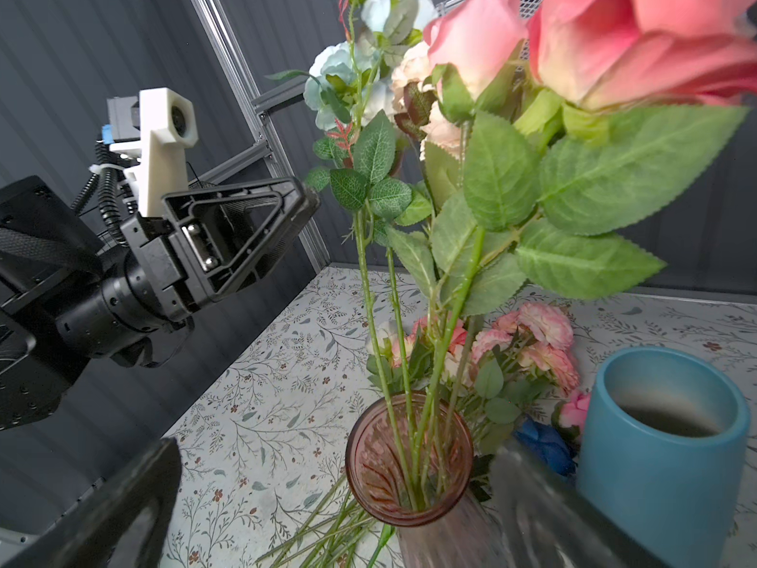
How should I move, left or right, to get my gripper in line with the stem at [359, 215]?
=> Right
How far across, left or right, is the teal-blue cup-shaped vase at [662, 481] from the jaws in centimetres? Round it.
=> Right: 21 cm
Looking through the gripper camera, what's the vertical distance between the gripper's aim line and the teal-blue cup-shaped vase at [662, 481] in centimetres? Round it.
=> Down: 12 cm
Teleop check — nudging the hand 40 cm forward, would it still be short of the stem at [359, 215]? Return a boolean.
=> False
